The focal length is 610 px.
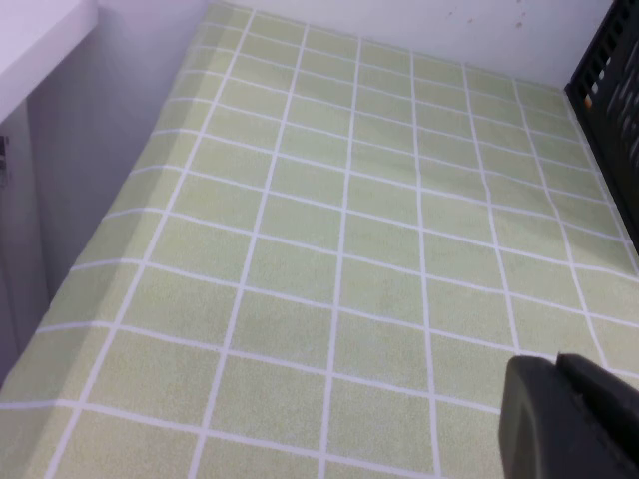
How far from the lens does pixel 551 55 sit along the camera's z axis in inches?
21.26

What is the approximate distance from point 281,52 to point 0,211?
0.319 metres

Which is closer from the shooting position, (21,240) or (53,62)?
(53,62)

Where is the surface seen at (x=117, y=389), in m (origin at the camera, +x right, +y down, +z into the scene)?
(-0.079, 0.056, 0.236)

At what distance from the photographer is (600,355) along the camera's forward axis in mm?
316

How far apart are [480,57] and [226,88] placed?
0.250 meters

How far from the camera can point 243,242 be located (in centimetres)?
31.2

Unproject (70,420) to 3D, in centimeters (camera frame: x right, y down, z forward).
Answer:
(-9.1, 6.4, 22.3)

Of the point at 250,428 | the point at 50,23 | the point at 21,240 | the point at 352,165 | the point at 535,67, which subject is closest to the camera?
the point at 250,428

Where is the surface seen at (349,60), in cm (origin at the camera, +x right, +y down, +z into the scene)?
(2.3, -15.2, 49.8)

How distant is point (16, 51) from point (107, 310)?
248 millimetres

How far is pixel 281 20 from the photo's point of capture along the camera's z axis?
0.519 m

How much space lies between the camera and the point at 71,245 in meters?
0.726

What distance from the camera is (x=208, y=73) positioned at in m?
0.430

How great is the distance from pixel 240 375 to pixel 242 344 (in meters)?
0.016

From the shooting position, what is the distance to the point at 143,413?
9.13 inches

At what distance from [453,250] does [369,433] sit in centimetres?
13.6

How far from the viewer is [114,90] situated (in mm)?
581

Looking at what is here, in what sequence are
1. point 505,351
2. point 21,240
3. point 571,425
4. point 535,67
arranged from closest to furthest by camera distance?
1. point 571,425
2. point 505,351
3. point 535,67
4. point 21,240

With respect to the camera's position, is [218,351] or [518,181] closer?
[218,351]

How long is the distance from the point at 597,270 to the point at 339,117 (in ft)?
0.643

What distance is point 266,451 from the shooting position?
0.233 meters
